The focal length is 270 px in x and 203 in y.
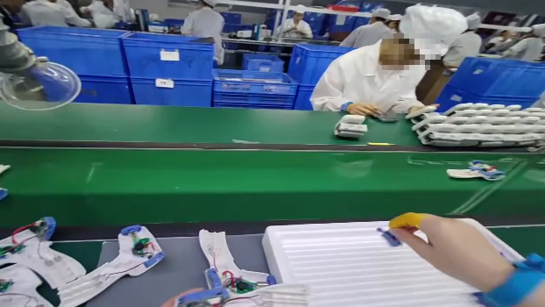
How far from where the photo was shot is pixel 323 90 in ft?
4.35

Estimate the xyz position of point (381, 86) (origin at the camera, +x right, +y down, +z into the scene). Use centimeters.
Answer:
(47.1, -38.6, 129.9)

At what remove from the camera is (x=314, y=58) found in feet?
6.51

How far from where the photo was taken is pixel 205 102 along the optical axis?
204.1cm

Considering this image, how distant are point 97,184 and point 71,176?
3.28 inches

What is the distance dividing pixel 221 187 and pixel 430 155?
78.4 centimetres

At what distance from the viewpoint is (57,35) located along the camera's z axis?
4.715 ft

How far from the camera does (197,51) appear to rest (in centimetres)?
174.3

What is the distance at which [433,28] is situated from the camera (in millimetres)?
1002

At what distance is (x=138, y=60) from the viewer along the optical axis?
166.8 centimetres

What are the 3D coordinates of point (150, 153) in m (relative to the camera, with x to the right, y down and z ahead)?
(-0.435, 0.000, 0.921)

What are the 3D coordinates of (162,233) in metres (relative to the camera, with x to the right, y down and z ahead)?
(-0.182, 0.175, 0.420)

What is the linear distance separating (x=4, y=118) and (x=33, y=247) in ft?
2.74

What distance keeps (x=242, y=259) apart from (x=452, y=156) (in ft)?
3.02

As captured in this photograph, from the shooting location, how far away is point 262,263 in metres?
0.40

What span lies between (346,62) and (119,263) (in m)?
1.24

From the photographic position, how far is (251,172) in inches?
46.58
